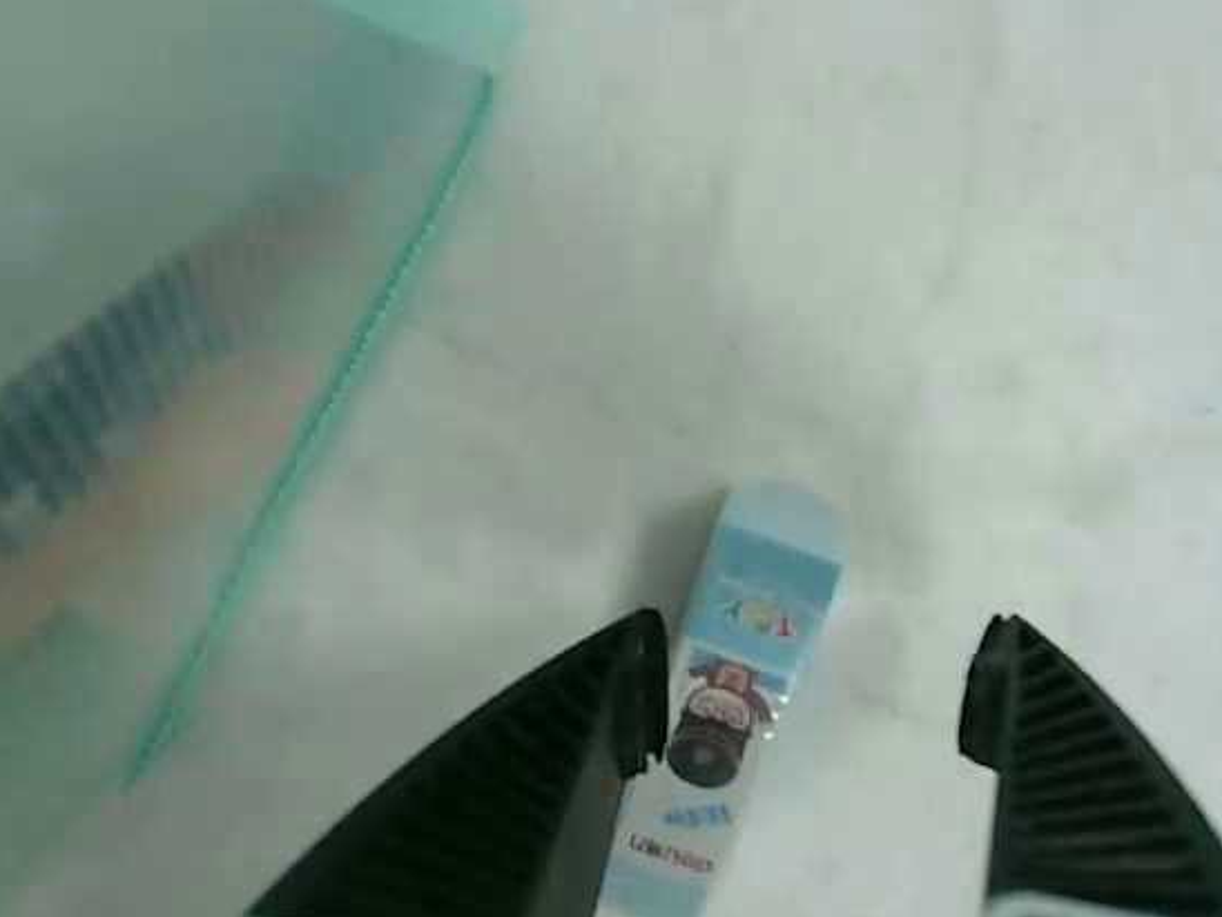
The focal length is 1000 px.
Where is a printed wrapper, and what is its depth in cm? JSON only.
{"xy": [730, 708], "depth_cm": 13.2}
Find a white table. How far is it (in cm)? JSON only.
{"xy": [1109, 226], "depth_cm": 13.5}
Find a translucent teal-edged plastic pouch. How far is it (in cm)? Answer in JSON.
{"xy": [197, 251], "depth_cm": 14.0}
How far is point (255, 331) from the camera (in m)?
0.14
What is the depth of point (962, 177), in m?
0.13
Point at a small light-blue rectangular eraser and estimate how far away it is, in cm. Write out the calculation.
Location: (752, 596)
Endpoints: (671, 690), (777, 726)
Size in the image = √((777 − 671)² + (726 − 690)²) = 112 px
Actual size ≈ 1.5 cm
Distance from the camera = focal length × actual size ÷ size in the image = 1000 × 1.5 ÷ 112 = 13.4 cm
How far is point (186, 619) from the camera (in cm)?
15.9
